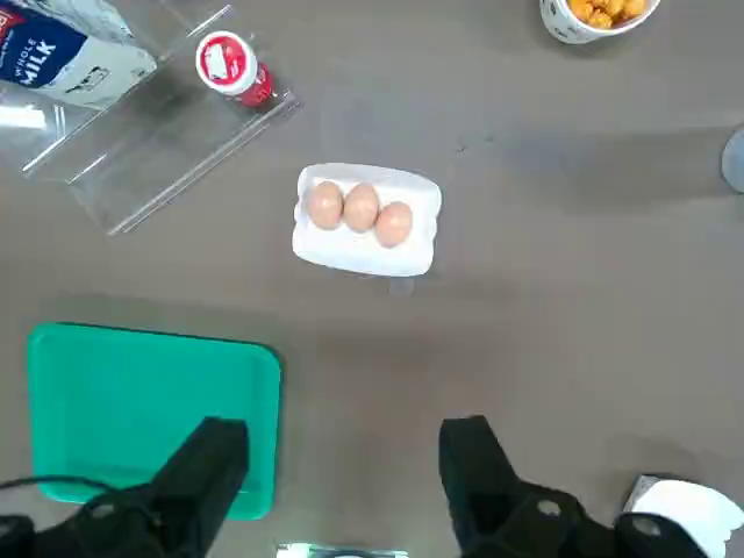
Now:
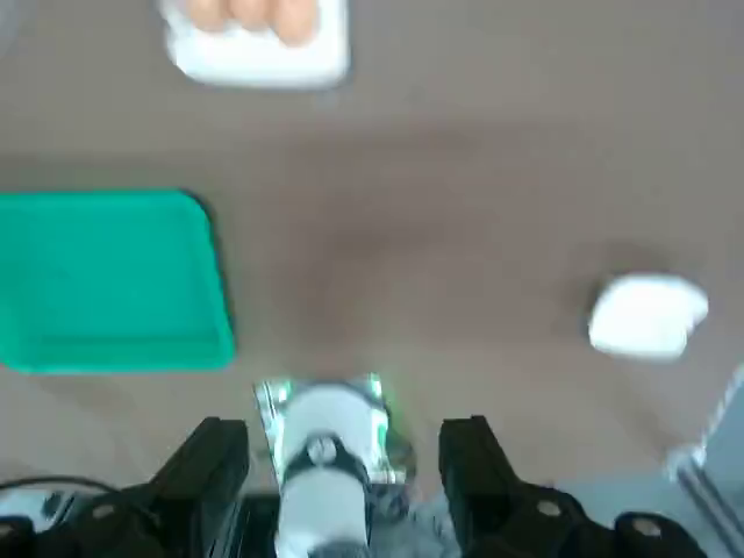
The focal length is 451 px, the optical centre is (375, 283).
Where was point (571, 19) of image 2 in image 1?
[610, 255]
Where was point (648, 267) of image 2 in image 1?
[679, 472]
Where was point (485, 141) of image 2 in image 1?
[534, 339]
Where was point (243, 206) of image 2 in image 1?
[313, 366]
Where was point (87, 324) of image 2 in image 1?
[132, 457]
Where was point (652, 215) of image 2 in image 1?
[681, 422]
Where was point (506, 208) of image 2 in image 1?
[548, 399]
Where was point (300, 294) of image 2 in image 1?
[346, 455]
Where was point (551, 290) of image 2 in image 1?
[586, 482]
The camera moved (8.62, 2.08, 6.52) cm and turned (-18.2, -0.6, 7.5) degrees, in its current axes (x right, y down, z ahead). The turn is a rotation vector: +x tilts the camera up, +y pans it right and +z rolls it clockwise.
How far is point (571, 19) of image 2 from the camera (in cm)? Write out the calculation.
In image 1: (610, 255)
Lens distortion: small
Without the rotation = (610, 255) rotated by (18.2, 0.6, -7.5) degrees = (621, 68)
Parallax in x = 621 - 571 = 50 px
Pixels from centre = 621 - 375 = 246 px
Depth = (focal length × move right - pixels from centre × move ahead) / parallax = (451 × 8.62 - 246 × 6.52) / 50 = (3887.62 - 1603.92) / 50 = 2283.7 / 50 = 45.7 cm
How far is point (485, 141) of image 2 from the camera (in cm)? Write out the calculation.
In image 1: (534, 339)
Lens distortion: small
Without the rotation = (534, 339) rotated by (18.2, 0.6, -7.5) degrees = (539, 172)
Parallax in x = 539 - 485 = 54 px
Pixels from centre = 539 - 375 = 164 px
Depth = (focal length × move right - pixels from centre × move ahead) / parallax = (451 × 8.62 - 164 × 6.52) / 54 = (3887.62 - 1069.28) / 54 = 2818.34 / 54 = 52.2 cm
